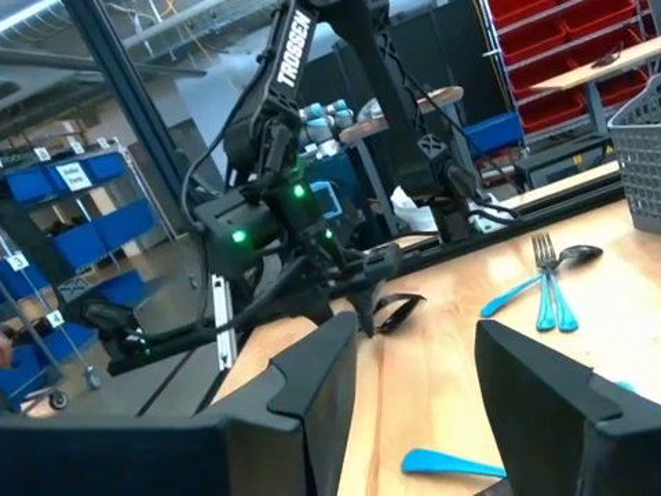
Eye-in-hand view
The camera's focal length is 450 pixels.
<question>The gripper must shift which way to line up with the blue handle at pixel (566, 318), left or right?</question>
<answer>right</answer>
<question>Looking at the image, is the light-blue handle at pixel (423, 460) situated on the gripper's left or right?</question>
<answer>right</answer>
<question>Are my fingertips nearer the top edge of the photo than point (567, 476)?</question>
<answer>yes</answer>
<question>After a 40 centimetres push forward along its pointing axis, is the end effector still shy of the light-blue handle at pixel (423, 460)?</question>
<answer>no</answer>
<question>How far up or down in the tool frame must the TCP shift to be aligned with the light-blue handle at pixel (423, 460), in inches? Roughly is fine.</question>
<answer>down by 8 inches</answer>
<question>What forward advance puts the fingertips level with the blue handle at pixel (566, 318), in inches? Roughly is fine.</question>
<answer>roughly 11 inches</answer>
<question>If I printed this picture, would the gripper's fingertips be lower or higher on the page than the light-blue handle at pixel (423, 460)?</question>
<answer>higher</answer>
